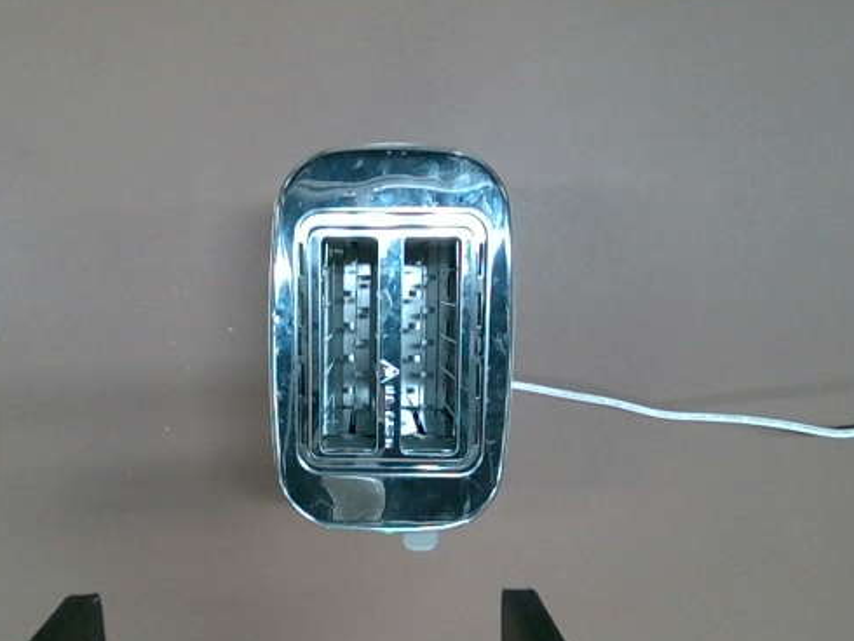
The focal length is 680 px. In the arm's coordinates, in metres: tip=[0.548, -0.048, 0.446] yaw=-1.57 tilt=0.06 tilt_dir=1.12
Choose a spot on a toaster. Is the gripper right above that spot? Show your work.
Toaster: at (389, 338)
Where the gripper would land: (350, 406)
Offset right in the image ~ 0.027 m
Offset up in the image ~ 0.047 m
Image right, in the arm's axes = (cos(yaw), sin(yaw)) = (cos(-1.57), sin(-1.57)) = (0.001, -1.000)
Image up, in the arm's axes = (-sin(yaw), cos(yaw)) = (1.000, 0.001)
Move = offset right * image right + offset up * image up = 0.027 * (0.001, -1.000) + 0.047 * (1.000, 0.001) = (0.047, -0.027) m
New position = tip + move = (0.548, -0.048) + (0.047, -0.027) = (0.595, -0.075) m
Distance to move = sqrt(0.047**2 + (-0.027)**2) = 0.054 m
Lined up (within 0.02 m)? 0.054 >= 0.02, so no
